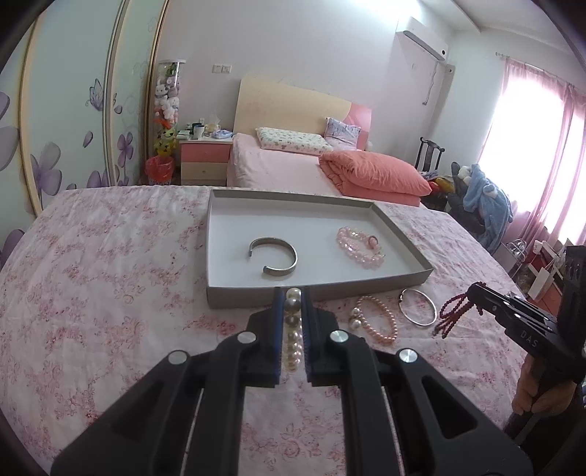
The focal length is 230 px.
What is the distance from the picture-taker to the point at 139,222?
294 mm

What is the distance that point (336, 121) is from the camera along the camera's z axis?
6.770 feet

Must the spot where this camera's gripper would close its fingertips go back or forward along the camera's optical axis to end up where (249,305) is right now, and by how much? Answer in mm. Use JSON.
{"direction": "forward", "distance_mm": 96}

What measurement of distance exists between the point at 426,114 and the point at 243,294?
3.46 m

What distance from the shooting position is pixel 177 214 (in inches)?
13.13

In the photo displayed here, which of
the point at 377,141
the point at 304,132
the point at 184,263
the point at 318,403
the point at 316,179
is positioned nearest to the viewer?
the point at 318,403

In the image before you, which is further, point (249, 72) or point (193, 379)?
point (249, 72)

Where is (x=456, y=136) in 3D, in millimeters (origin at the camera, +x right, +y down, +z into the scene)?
(2151, -1347, 2130)

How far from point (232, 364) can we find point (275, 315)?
0.04 m

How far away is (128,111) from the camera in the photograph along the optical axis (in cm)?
114.9

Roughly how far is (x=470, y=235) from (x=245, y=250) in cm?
71.5

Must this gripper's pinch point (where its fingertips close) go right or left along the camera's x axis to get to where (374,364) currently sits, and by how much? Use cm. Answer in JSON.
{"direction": "right", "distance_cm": 2.7}

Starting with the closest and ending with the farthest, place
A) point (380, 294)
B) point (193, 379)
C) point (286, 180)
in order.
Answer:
point (193, 379), point (380, 294), point (286, 180)

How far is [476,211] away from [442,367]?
2.06 m

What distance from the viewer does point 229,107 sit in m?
1.85

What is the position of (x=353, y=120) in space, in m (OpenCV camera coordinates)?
(0.683, -1.310, 2.177)

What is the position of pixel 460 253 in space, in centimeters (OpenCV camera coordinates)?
(42.6, 3.7, 45.3)

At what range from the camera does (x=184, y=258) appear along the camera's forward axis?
0.863 ft

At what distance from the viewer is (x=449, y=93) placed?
2053 millimetres

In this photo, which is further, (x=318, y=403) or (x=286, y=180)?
(x=286, y=180)

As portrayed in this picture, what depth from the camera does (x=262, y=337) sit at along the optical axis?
0.08 metres

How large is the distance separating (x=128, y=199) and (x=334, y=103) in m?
2.29

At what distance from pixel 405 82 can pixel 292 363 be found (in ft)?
10.38

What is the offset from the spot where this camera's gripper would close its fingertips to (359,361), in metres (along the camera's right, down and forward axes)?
(0.022, 0.006, -0.066)

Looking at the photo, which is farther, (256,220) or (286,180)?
(286,180)

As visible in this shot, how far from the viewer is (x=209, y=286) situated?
197 millimetres

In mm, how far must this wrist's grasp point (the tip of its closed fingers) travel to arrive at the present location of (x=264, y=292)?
93
